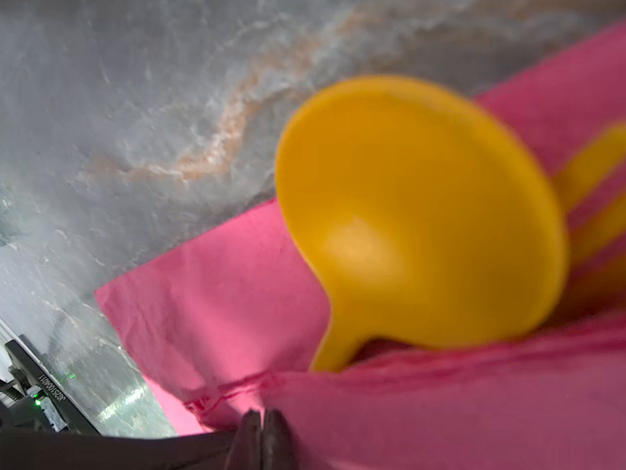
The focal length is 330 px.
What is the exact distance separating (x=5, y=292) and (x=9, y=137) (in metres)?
0.212

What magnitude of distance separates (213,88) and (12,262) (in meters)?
0.249

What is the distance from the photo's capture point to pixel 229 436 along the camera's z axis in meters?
0.109

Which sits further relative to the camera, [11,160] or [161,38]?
[11,160]

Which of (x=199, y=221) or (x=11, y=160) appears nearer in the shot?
(x=199, y=221)

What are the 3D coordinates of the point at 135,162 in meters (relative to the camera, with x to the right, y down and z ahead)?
(-0.055, -0.021, 0.095)

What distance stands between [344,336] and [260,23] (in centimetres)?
5.8

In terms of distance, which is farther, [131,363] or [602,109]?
[131,363]

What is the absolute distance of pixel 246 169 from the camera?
0.249 ft

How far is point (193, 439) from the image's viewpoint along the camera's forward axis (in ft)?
0.338

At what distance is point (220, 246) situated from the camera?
87 mm

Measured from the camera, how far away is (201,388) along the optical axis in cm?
11.8

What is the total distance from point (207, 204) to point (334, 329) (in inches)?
1.77

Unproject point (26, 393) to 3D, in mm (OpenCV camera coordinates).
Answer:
(-321, 167, 323)

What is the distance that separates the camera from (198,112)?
0.251 feet

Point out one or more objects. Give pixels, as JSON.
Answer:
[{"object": "spoon", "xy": [421, 212]}]

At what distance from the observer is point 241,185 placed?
7.8 cm

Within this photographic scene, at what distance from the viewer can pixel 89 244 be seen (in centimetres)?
13.3
